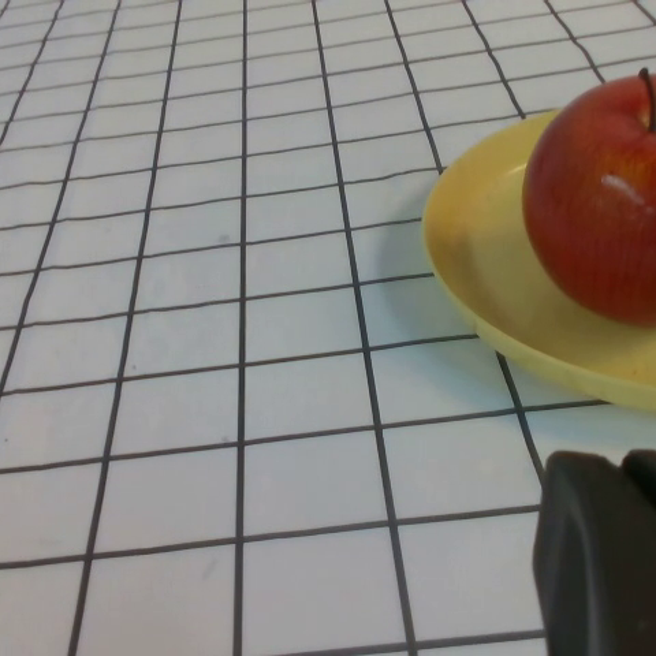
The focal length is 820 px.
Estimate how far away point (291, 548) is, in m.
0.26
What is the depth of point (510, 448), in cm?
27.5
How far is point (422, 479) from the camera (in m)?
0.27
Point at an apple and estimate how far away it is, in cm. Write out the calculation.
Location: (627, 183)
Opposite edges: (627, 78), (627, 321)
Size in pixels = 321 - 78 = 243 px
Actual size ~ 8.1 cm
Depth = focal length * actual size / size in pixels = 820 * 8.1 / 243 = 27.3 cm
